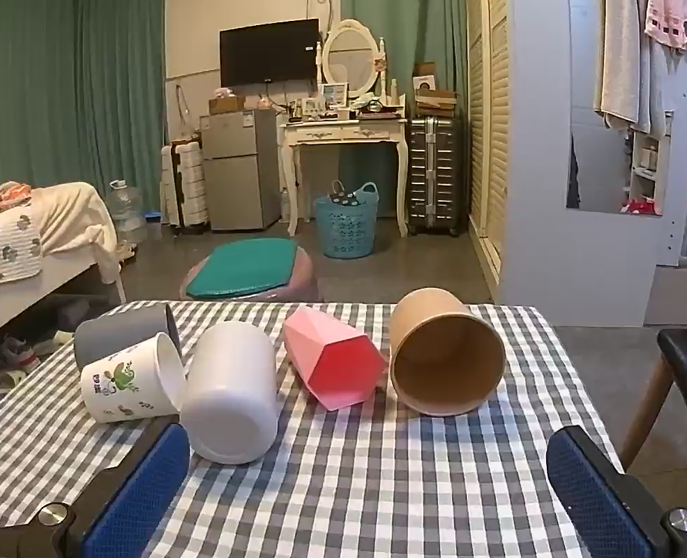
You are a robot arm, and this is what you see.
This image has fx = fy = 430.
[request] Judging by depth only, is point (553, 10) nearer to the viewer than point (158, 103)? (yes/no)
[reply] Yes
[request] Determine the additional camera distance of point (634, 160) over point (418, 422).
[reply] 86.5 cm
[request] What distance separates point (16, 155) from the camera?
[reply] 242.1 cm
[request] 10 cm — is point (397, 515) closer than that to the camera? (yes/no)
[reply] No
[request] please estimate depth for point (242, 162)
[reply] 265.1 cm
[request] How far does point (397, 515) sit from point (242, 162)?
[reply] 266.9 cm
